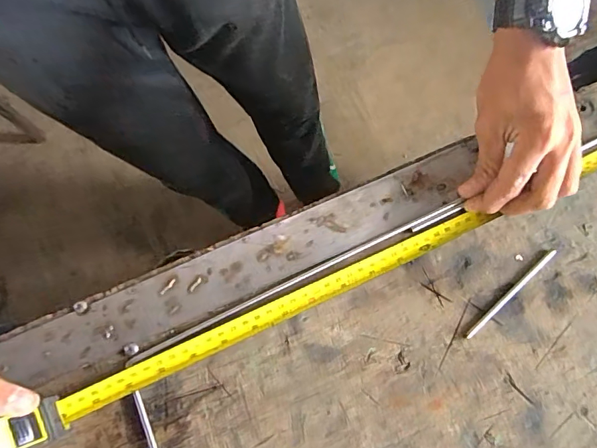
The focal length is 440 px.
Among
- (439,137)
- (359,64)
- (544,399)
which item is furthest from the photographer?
(359,64)

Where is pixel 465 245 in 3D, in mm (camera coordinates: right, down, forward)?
(141, 18, 348)

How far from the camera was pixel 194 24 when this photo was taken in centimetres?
56.8

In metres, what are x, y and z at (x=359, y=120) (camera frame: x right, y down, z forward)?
(0.186, -0.293, 1.298)

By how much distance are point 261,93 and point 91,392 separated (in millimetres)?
471

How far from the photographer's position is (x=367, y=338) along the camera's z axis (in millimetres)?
332

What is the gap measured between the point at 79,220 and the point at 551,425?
4.267ft

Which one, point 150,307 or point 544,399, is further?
point 150,307

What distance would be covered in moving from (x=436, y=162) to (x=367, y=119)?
3.130 ft

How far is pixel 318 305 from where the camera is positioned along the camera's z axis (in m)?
0.35

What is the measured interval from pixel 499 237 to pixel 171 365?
0.28m

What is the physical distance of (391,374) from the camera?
320mm

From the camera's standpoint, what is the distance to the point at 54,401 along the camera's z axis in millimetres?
340

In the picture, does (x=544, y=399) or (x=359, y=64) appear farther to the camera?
(x=359, y=64)

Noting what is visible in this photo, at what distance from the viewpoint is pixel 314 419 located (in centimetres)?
31.7

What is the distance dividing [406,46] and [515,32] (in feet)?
3.70

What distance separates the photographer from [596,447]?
0.28 metres

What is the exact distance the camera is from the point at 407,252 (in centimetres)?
35.1

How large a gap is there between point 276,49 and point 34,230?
0.99 meters

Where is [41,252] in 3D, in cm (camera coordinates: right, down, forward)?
(-66.1, 8.7, 129.7)

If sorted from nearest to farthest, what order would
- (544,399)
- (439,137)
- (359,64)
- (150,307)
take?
1. (544,399)
2. (150,307)
3. (439,137)
4. (359,64)

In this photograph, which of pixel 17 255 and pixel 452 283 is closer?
pixel 452 283

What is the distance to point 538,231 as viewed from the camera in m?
0.34
